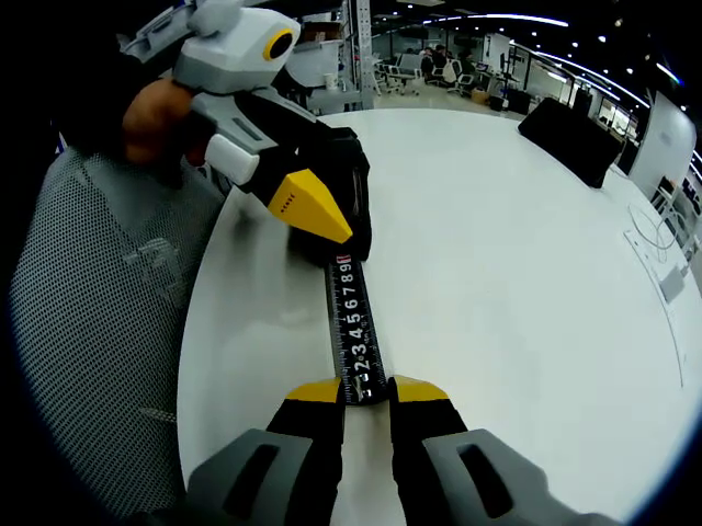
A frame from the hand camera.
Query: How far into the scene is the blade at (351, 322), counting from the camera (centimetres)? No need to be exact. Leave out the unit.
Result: 14
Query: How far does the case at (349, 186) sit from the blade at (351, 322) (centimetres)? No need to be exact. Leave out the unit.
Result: 8
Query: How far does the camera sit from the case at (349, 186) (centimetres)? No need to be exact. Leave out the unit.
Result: 14
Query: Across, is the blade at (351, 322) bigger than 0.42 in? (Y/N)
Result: Y
